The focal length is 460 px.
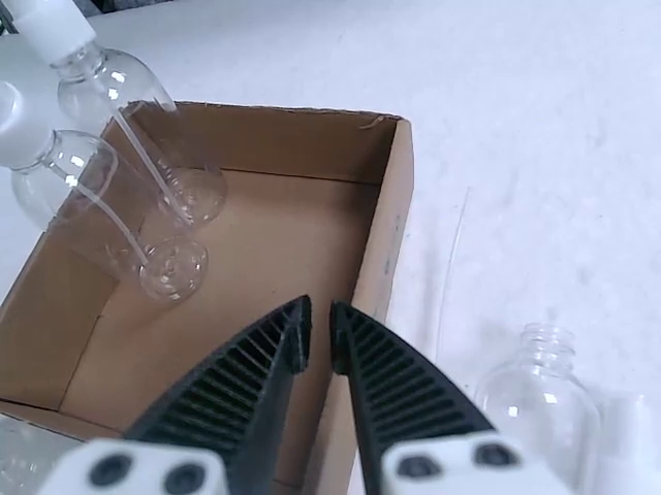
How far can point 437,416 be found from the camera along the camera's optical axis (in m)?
0.090

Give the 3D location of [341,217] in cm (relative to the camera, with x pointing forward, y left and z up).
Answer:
(28.1, 0.0, 1.9)

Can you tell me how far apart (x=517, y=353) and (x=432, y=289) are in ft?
0.187

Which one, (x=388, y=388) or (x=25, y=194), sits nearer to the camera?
(x=388, y=388)

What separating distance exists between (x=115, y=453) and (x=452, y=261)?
23.2 cm

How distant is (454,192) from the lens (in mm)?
307

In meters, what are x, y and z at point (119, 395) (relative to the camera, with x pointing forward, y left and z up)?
(0.250, 0.118, -0.079)

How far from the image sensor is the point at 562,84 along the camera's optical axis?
0.344 meters

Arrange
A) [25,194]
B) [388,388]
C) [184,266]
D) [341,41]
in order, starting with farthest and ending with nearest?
[341,41]
[184,266]
[25,194]
[388,388]

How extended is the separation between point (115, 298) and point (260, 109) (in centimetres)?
14.1

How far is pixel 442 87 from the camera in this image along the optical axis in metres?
0.358

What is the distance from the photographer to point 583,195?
0.296 meters

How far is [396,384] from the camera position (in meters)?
0.101

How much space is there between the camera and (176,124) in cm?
26.4

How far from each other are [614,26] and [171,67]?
0.372 metres

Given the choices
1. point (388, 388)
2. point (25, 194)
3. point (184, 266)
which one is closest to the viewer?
point (388, 388)

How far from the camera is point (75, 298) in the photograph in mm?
257

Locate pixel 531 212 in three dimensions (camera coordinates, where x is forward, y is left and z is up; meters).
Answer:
(0.295, -0.121, 0.022)

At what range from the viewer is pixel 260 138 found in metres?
0.280

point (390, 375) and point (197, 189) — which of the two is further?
point (197, 189)

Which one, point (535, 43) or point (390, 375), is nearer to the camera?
point (390, 375)

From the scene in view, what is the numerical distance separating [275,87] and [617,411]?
325 mm

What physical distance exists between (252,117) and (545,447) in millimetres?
229
